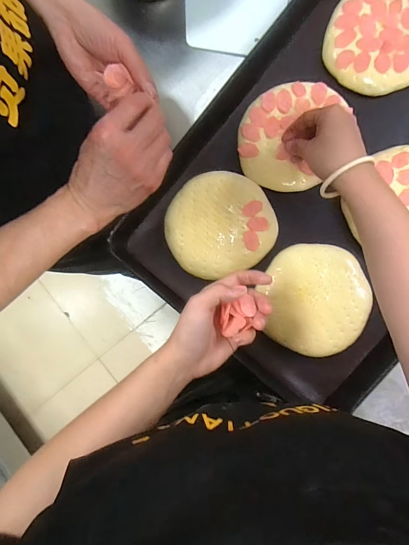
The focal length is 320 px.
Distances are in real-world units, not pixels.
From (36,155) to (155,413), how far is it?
295mm

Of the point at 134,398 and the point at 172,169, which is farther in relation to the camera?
the point at 172,169

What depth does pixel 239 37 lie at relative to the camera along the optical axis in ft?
1.570

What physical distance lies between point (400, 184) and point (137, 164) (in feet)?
1.156

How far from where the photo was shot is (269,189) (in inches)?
18.71

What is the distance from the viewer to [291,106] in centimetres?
44.8

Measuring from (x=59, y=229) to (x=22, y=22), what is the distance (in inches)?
7.97

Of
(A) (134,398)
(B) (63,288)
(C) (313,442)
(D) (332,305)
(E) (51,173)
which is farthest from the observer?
(B) (63,288)

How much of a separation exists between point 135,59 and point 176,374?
348 mm

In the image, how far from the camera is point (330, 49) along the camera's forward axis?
452 millimetres

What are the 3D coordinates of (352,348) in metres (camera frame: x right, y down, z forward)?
(0.207, 0.106, 0.450)

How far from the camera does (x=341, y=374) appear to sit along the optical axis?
0.448 m

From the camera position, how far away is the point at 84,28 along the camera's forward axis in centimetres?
36.5

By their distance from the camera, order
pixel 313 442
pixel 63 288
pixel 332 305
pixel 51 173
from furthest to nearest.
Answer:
1. pixel 63 288
2. pixel 332 305
3. pixel 51 173
4. pixel 313 442

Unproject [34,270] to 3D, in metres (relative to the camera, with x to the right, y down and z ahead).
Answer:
(-0.178, -0.002, 0.338)

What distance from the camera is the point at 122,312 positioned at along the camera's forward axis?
1416 mm

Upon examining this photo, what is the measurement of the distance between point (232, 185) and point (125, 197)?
16.8 centimetres

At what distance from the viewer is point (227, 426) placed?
0.254 metres

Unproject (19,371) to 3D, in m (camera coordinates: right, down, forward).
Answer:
(-0.821, 0.439, 1.432)

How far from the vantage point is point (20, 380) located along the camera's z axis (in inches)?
56.45

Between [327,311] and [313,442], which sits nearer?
[313,442]

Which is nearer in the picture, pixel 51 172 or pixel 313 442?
pixel 313 442

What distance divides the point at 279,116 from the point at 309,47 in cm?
11.7
